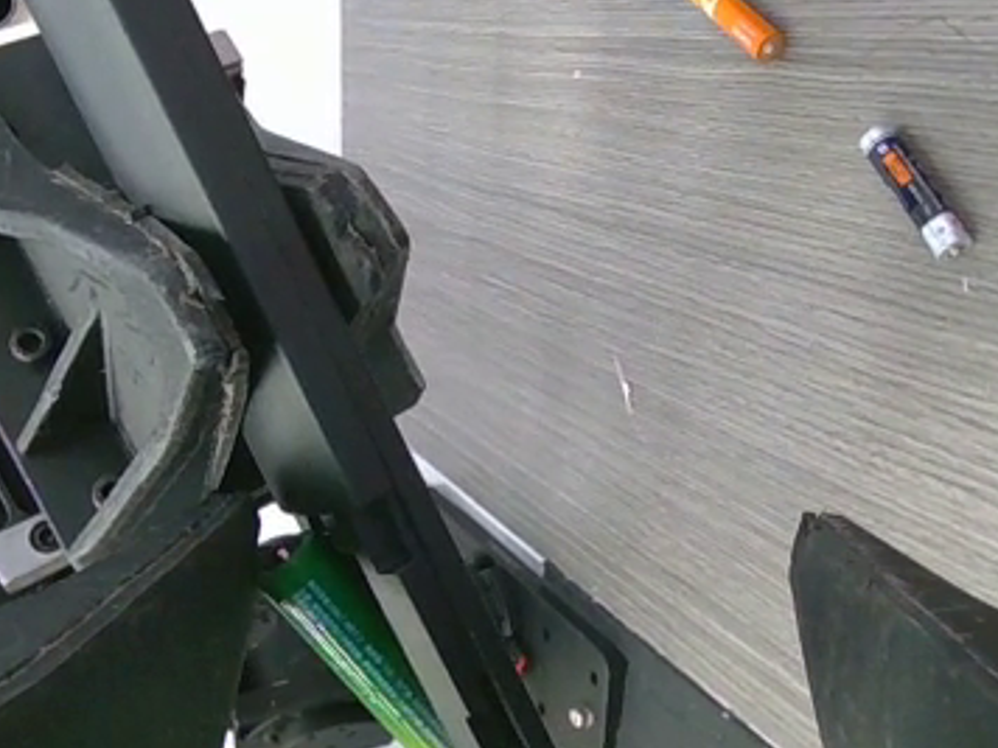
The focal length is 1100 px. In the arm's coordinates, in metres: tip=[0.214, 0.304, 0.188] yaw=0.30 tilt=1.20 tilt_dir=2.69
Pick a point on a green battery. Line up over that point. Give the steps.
Green battery: at (318, 589)
Spot straight below the gripper: (522, 526)
Offset right in the image ≈ -0.007 m
Offset up in the image ≈ -0.007 m
Image right, in the arm's axes = (cos(yaw), sin(yaw)) = (cos(0.30), sin(0.30)) = (0.955, 0.296)
Image up, in the arm's axes = (-sin(yaw), cos(yaw)) = (-0.296, 0.955)
Move = offset right × image right + offset up × image up = -0.007 × (0.955, 0.296) + (-0.007) × (-0.296, 0.955) = (-0.005, -0.009) m
Target = tip + move = (0.214, 0.304) + (-0.005, -0.009) = (0.209, 0.295) m
Distance to move = √((-0.005)² + (-0.009)²) = 0.010 m
Lined up to begin with (within 0.02 m)? 0.010 < 0.02, so yes
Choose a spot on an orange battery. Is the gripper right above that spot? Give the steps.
Orange battery: at (758, 37)
Spot straight below the gripper: (522, 526)
Offset right in the image ≈ -0.146 m (as if seen from straight overhead; perspective puts the point's pixel right of the landing spot)
Offset up in the image ≈ 0.089 m
Image right, in the arm's axes = (cos(yaw), sin(yaw)) = (cos(0.30), sin(0.30)) = (0.955, 0.296)
Image up, in the arm's axes = (-sin(yaw), cos(yaw)) = (-0.296, 0.955)
Move = offset right × image right + offset up × image up = -0.146 × (0.955, 0.296) + 0.089 × (-0.296, 0.955) = (-0.166, 0.042) m
Target = tip + move = (0.214, 0.304) + (-0.166, 0.042) = (0.048, 0.346) m
Distance to move = √((-0.166)² + 0.042²) = 0.171 m
Lined up (within 0.02 m)? 0.171 ≥ 0.02, so no
